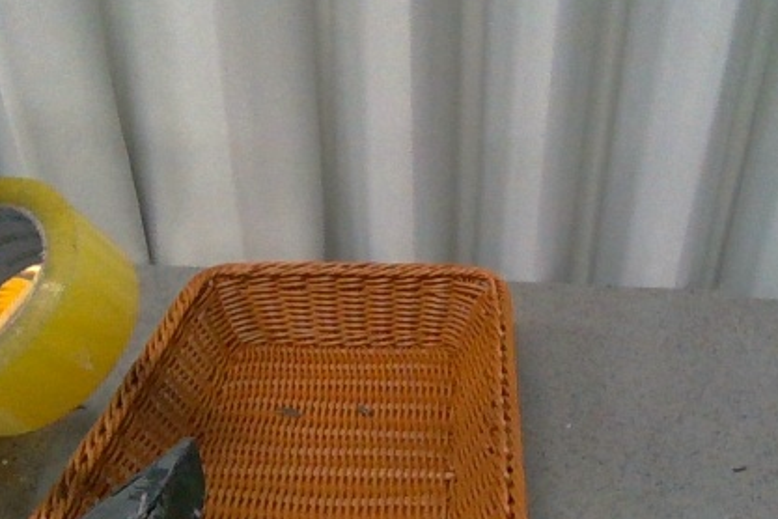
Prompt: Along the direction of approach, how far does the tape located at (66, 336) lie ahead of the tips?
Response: 18.6 centimeters

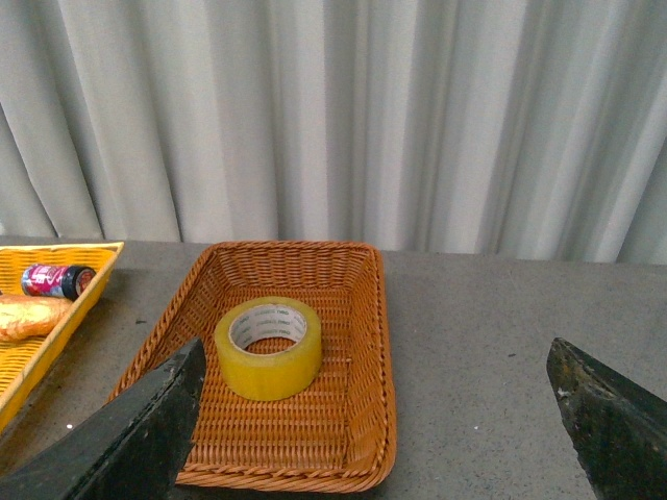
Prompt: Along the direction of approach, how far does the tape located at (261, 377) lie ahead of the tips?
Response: 20.8 centimeters

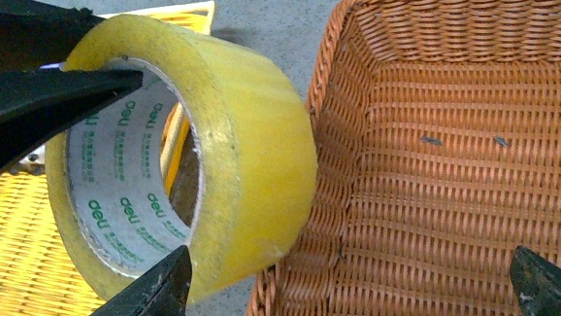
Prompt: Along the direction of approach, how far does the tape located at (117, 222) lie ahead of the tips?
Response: 6.0 centimeters

